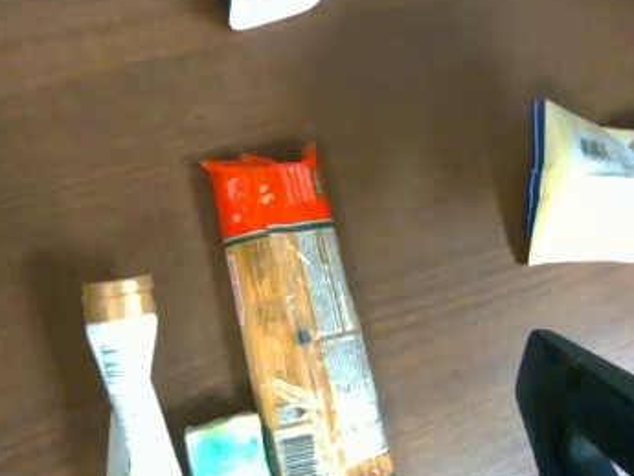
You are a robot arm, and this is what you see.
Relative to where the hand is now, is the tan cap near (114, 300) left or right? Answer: Left.
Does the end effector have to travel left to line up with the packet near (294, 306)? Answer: No.
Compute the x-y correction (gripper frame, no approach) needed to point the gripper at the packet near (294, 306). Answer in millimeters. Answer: Right by 45 mm, then down by 206 mm.
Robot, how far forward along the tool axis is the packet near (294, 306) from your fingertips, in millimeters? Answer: ~260 mm.
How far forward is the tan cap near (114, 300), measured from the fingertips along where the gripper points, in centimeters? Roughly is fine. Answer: ~24 cm.
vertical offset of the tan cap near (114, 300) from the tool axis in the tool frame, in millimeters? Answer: Down by 181 mm.
